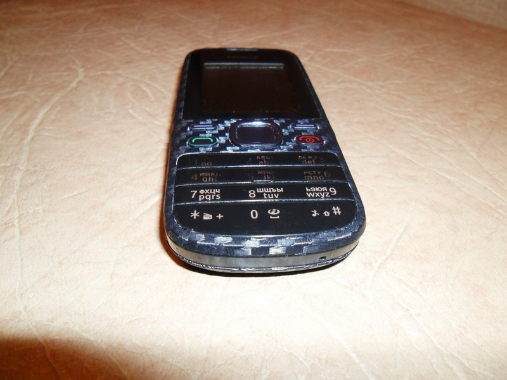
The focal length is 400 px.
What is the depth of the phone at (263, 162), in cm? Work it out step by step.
Opposite edges: (263, 48), (263, 272)
True size across the view ≈ 7.0 cm
Size in pixels = 272 - 48 = 224 px
Depth = focal length · true size / size in pixels = 400 · 7.0 / 224 = 12.5 cm
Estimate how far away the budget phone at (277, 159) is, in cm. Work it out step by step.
Opposite edges: (264, 49), (264, 272)
True size across the view ≈ 7.0 cm
Size in pixels = 272 - 49 = 223 px
Depth = focal length · true size / size in pixels = 400 · 7.0 / 223 = 12.6 cm
